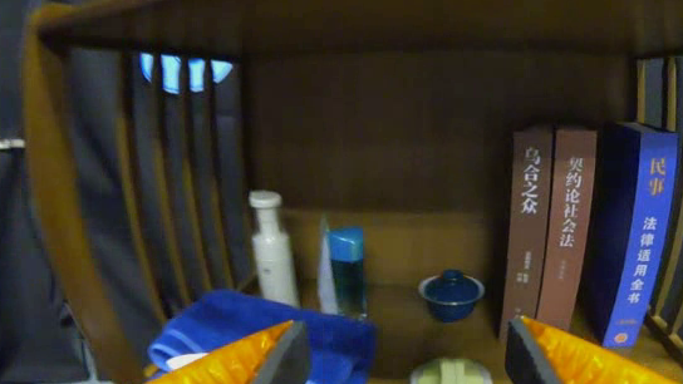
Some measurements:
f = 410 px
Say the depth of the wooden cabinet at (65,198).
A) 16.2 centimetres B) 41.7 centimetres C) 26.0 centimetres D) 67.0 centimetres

C

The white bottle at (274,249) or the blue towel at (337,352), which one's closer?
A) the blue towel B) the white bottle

A

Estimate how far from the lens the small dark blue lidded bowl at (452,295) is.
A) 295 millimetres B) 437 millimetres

B

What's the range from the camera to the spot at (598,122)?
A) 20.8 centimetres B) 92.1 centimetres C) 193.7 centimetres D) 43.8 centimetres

D

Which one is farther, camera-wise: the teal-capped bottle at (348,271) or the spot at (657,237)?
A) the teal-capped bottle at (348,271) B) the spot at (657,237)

A

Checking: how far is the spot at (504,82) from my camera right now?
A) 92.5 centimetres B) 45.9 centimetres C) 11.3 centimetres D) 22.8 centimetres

B

